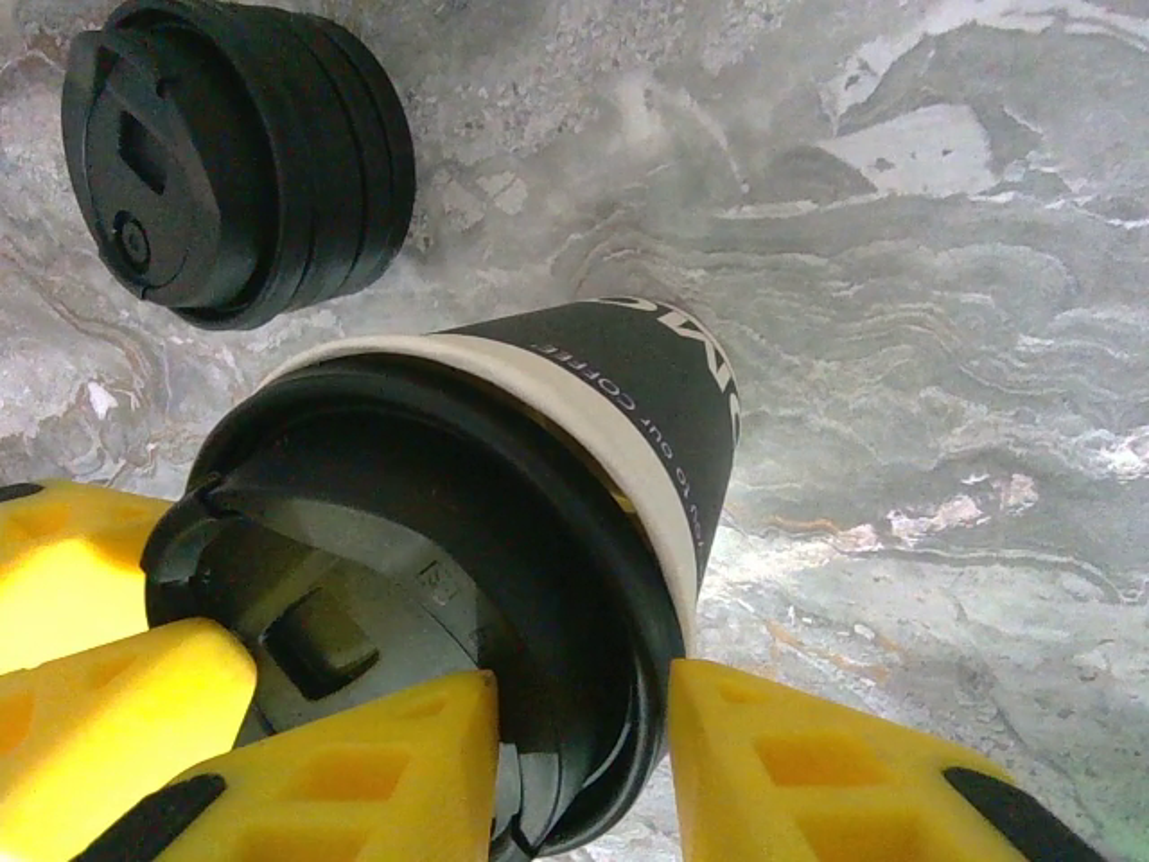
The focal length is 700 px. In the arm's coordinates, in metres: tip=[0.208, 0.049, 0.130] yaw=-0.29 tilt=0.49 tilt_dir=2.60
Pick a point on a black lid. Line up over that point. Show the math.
Black lid: pixel (237, 135)
Where the gripper would land: (584, 697)
Error right in the picture ≈ -0.127 m
Error up in the picture ≈ 0.080 m
Picture right, in the arm's axes = (cos(yaw), sin(yaw)) = (cos(-0.29), sin(-0.29)) = (0.958, -0.286)
Picture up, in the arm's axes = (-sin(yaw), cos(yaw)) = (0.286, 0.958)
Move = error right · picture right + error up · picture up = -0.127 · (0.958, -0.286) + 0.080 · (0.286, 0.958) = (-0.099, 0.113) m
Goal = tip + move = (0.208, 0.049) + (-0.099, 0.113) = (0.109, 0.162) m
Length of the move = √((-0.099)² + 0.113²) = 0.150 m
Lined up before the move (within 0.02 m)? 0.150 ≥ 0.02, so no
